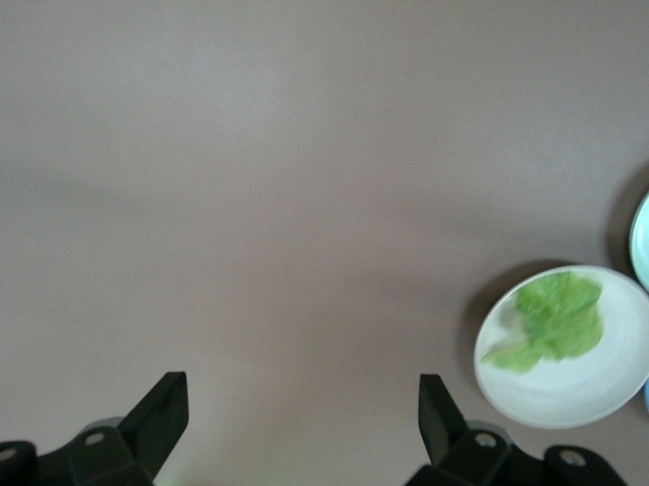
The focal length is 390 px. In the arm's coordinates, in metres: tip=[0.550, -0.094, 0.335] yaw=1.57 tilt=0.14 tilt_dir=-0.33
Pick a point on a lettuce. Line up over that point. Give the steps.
Lettuce: at (555, 304)
Spot straight below the gripper: (331, 236)
Error right in the image ≈ 0.281 m
Error up in the image ≈ -0.089 m
Image right, in the arm's axes = (cos(yaw), sin(yaw)) = (cos(1.57), sin(1.57)) = (0.001, 1.000)
Image up, in the arm's axes = (-sin(yaw), cos(yaw)) = (-1.000, 0.001)
Move = error right * image right + error up * image up = 0.281 * (0.001, 1.000) + (-0.089) * (-1.000, 0.001) = (0.089, 0.281) m
New position = tip + move = (0.550, -0.094) + (0.089, 0.281) = (0.639, 0.187) m
Distance to move = sqrt(0.089^2 + 0.281^2) = 0.295 m
Lined up before the move (within 0.02 m)? 0.295 >= 0.02, so no
